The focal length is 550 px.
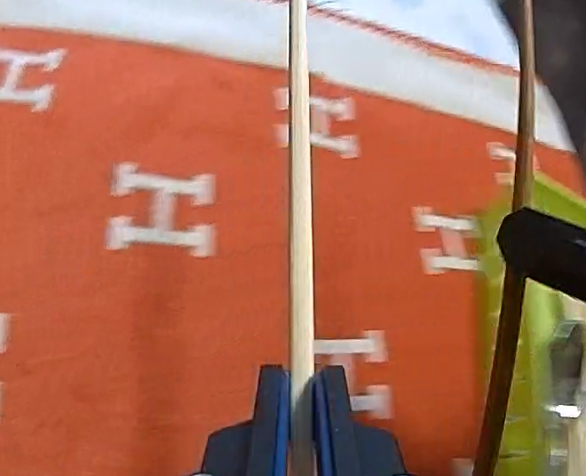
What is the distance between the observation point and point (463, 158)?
0.360 meters

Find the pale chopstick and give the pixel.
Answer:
(300, 195)

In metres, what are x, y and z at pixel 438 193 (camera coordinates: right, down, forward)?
(0.090, -0.028, 0.331)

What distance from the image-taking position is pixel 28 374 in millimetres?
188

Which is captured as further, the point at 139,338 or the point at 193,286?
the point at 193,286

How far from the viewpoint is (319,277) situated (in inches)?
10.45

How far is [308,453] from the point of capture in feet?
0.374

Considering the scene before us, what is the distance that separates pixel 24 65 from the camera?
247mm

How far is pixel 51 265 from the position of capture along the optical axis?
0.211 metres

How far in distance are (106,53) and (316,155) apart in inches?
5.07

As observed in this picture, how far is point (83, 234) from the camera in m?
0.223

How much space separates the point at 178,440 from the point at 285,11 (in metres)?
0.280

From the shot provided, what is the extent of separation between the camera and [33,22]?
0.854 feet

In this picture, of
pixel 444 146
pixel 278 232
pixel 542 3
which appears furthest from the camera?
pixel 542 3

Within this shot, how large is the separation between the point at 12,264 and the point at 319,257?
5.70 inches

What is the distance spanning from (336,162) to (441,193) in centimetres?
7.6

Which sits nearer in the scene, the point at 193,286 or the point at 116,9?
the point at 193,286

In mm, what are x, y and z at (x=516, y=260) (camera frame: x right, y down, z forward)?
(74, 7, 169)
